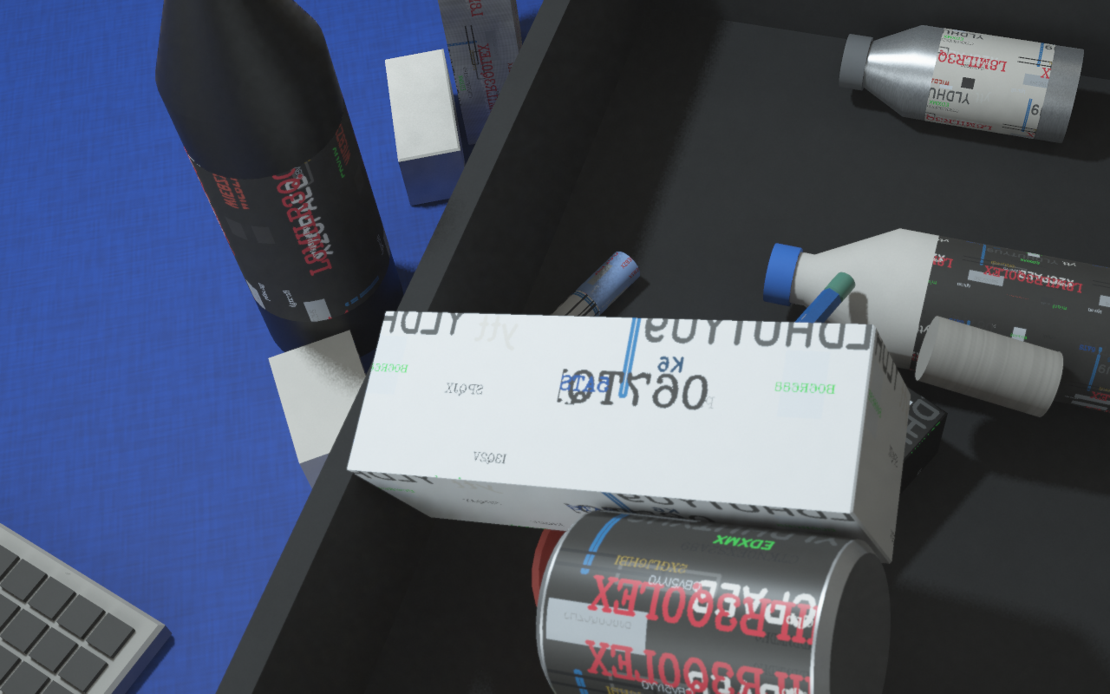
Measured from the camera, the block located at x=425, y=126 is 78 centimeters away.
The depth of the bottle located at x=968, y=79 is 75 centimeters.
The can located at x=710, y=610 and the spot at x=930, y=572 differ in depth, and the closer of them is the can located at x=710, y=610.
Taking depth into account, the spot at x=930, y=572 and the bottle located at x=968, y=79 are 28 centimeters apart.
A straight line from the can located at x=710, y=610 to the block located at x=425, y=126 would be 40 centimeters long.
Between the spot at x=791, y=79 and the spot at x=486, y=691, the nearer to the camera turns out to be the spot at x=486, y=691.
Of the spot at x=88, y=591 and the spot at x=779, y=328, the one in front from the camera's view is the spot at x=779, y=328.
